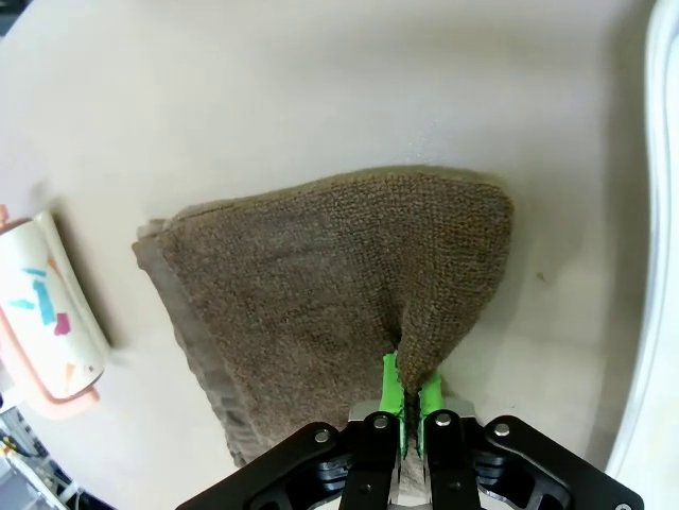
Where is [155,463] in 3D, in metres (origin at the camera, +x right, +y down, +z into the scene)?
(-0.161, 0.178, 0.294)

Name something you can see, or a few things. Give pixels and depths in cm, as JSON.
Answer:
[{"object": "cloth", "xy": [319, 288], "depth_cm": 14.8}, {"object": "lint roller", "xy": [42, 308], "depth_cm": 17.1}]

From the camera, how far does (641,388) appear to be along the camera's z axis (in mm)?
99

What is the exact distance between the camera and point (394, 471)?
3.27 inches

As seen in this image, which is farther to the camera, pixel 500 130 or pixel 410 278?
pixel 410 278

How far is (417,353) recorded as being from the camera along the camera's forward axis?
5.13 inches

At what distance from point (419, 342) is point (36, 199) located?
0.813 feet

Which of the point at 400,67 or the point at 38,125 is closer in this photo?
the point at 400,67

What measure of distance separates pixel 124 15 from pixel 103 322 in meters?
0.185

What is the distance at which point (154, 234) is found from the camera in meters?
0.166

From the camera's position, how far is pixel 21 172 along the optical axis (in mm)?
197

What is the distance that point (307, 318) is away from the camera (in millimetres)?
155

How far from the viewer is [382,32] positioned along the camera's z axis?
10.8 centimetres

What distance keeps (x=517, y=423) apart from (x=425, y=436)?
0.98 inches

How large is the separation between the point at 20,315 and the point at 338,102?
20.1 centimetres

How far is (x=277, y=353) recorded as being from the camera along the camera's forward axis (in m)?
0.169

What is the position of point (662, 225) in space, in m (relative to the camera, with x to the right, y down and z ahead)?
(0.094, -0.012, 0.081)

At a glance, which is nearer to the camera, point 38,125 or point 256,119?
point 256,119
